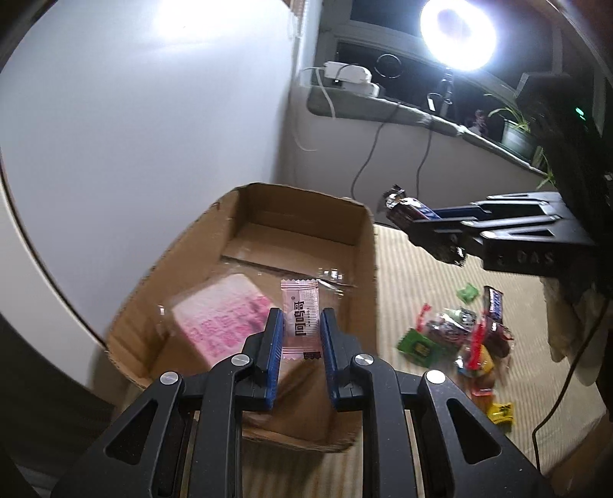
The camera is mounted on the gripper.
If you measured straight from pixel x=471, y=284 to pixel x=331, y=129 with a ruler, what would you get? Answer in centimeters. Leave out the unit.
47.7

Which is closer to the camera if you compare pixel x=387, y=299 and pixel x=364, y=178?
pixel x=387, y=299

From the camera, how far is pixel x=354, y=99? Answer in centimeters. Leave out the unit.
48.5

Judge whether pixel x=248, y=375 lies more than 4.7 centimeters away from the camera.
yes

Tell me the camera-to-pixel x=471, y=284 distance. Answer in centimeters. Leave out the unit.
28.1

